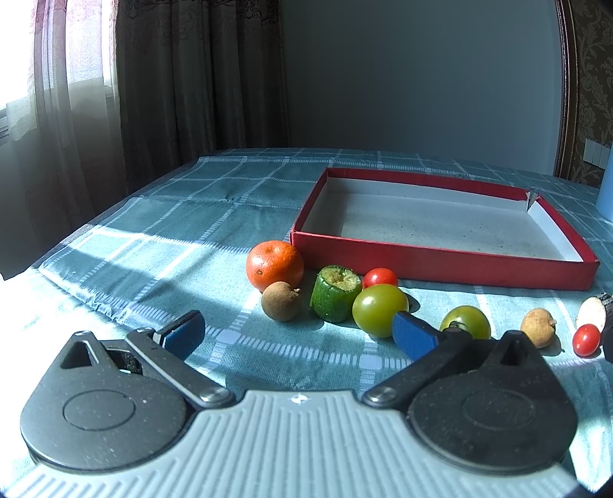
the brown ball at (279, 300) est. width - 3 cm
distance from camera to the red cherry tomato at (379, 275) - 20 cm
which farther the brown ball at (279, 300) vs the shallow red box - the shallow red box
